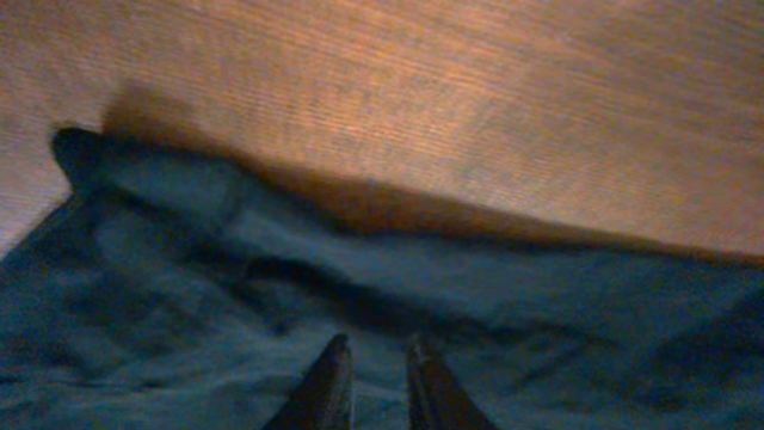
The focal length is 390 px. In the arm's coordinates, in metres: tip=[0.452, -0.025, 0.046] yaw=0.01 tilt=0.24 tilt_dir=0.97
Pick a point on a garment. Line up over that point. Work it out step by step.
Garment: at (184, 286)
Where the gripper would land: (361, 268)
Offset right in the image ≈ -0.064 m
Offset up in the image ≈ -0.004 m
Image right, in the arm's axes = (cos(yaw), sin(yaw)) = (cos(0.01), sin(0.01)) = (1.000, 0.010)
Image up, in the arm's axes = (-sin(yaw), cos(yaw)) = (-0.010, 1.000)
Move = offset right * image right + offset up * image up = -0.064 * (1.000, 0.010) + (-0.004) * (-0.010, 1.000) = (-0.064, -0.005) m
New position = tip + move = (0.452, -0.025) + (-0.064, -0.005) = (0.388, -0.030) m
Distance to move = sqrt((-0.064)^2 + (-0.005)^2) = 0.064 m
Lined up before moving (within 0.02 m)? 0.064 >= 0.02, so no
